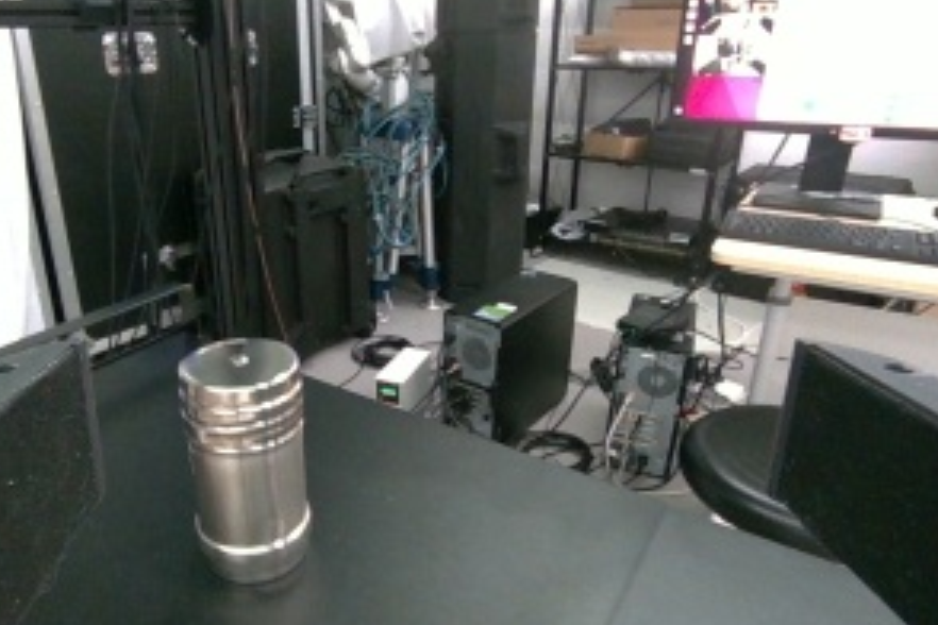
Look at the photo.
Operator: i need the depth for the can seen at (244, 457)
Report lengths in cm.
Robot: 23 centimeters
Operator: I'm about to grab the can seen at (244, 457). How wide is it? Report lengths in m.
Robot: 0.04 meters
